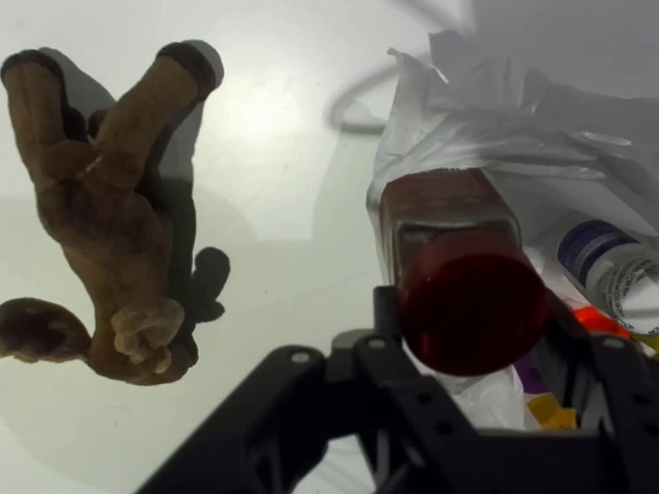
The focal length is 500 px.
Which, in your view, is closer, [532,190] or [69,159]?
[69,159]

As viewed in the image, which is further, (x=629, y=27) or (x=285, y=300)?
(x=285, y=300)

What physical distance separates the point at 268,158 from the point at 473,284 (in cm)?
21.8

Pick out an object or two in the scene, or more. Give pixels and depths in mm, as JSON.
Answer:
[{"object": "purple-banded bottle", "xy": [623, 275], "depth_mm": 255}]

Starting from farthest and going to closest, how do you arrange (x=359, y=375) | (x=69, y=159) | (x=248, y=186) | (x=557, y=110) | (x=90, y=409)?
(x=90, y=409), (x=248, y=186), (x=557, y=110), (x=69, y=159), (x=359, y=375)

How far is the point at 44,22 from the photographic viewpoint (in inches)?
12.54

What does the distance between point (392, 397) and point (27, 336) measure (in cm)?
27.8

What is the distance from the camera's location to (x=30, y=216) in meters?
0.37

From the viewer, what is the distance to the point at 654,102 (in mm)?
294

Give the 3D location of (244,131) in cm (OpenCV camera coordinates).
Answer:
(-5.3, -7.4, 32.7)

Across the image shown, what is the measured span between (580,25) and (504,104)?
0.06m

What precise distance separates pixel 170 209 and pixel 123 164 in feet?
0.25

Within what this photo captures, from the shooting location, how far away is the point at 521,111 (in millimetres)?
303

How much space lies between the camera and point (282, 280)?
0.36 meters

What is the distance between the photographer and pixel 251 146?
0.33 meters

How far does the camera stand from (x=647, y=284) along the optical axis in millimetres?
251

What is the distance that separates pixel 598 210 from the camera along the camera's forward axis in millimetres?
315

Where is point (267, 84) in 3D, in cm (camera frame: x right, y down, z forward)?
(-3.8, -10.0, 31.5)
